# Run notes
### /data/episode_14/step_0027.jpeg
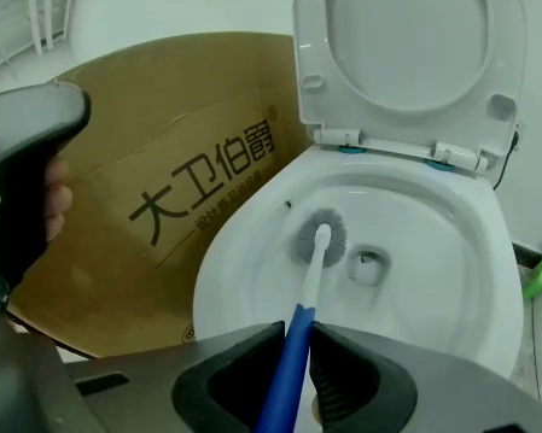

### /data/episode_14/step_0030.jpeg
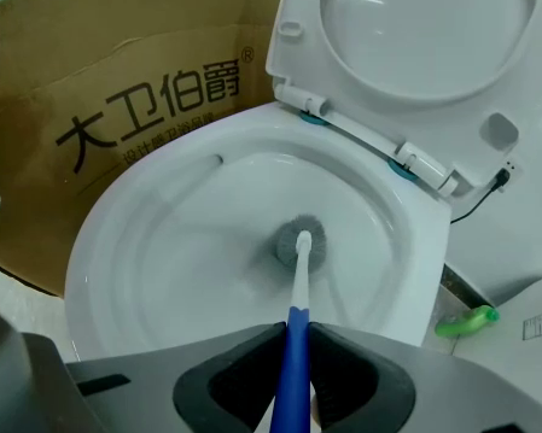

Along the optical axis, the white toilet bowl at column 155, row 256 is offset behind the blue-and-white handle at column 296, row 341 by 12.6 cm.
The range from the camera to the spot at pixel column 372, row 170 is 21.9 cm.
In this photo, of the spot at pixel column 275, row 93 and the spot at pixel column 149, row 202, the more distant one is the spot at pixel column 275, row 93.
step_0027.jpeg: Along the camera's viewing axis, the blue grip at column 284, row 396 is 6.3 cm out.
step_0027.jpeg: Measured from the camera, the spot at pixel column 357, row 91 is 23.7 cm away.
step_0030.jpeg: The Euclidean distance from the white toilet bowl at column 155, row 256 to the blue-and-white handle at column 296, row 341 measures 20.9 cm.
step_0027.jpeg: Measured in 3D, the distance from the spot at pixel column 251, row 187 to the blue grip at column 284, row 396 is 37.8 cm.
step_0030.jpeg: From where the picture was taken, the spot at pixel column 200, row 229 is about 27.1 cm away.
